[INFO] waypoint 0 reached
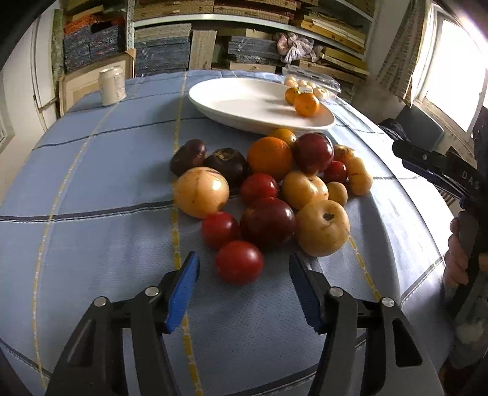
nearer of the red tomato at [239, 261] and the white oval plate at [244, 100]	red tomato
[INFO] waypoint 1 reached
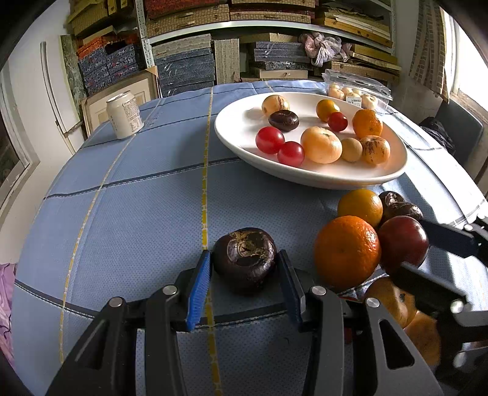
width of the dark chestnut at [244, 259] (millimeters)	42
